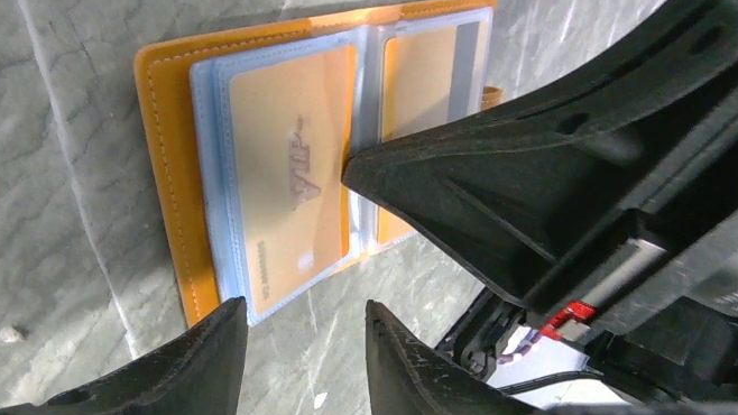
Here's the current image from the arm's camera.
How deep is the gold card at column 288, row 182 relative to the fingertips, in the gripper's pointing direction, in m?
I'd say 0.04 metres.
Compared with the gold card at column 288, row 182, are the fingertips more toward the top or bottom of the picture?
The fingertips are closer to the bottom edge than the gold card at column 288, row 182.
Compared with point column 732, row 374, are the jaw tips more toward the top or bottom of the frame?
The jaw tips are nearer the top of the frame than point column 732, row 374.
